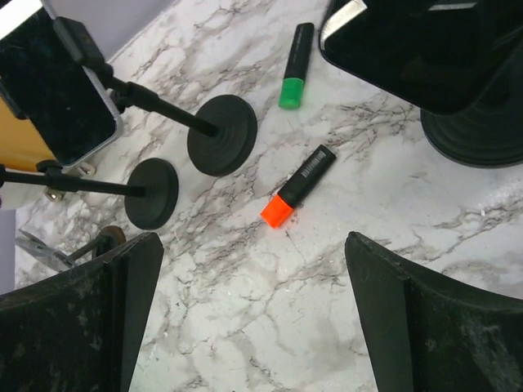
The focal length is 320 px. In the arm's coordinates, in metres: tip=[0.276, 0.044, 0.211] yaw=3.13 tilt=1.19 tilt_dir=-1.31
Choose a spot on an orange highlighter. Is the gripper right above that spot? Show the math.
Orange highlighter: at (306, 179)
Where the gripper would land: (371, 257)
Offset right in the image ≈ -0.058 m
Offset up in the image ≈ 0.084 m
Image right, in the arm's axes = (cos(yaw), sin(yaw)) = (cos(3.13), sin(3.13)) = (-1.000, 0.012)
Image up, in the arm's axes = (-sin(yaw), cos(yaw)) = (-0.012, -1.000)
Move = offset right × image right + offset up × image up = -0.058 × (-1.000, 0.012) + 0.084 × (-0.012, -1.000) = (0.057, -0.085) m
Target = tip + move = (0.276, 0.044) + (0.057, -0.085) = (0.333, -0.041) m
Length of the move = √(0.057² + (-0.085)²) = 0.102 m
Lined up (within 0.02 m)? 0.102 ≥ 0.02, so no
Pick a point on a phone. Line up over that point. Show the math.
Phone: at (47, 90)
Where the gripper would land: (371, 257)
Offset right in the image ≈ -0.174 m
Offset up in the image ≈ 0.126 m
Image right, in the arm's axes = (cos(yaw), sin(yaw)) = (cos(3.13), sin(3.13)) = (-1.000, 0.012)
Image up, in the arm's axes = (-sin(yaw), cos(yaw)) = (-0.012, -1.000)
Move = offset right × image right + offset up × image up = -0.174 × (-1.000, 0.012) + 0.126 × (-0.012, -1.000) = (0.172, -0.128) m
Target = tip + move = (0.276, 0.044) + (0.172, -0.128) = (0.448, -0.084) m
Length of the move = √(0.172² + (-0.128)²) = 0.214 m
Already lined up (within 0.02 m)? 0.214 ≥ 0.02, so no
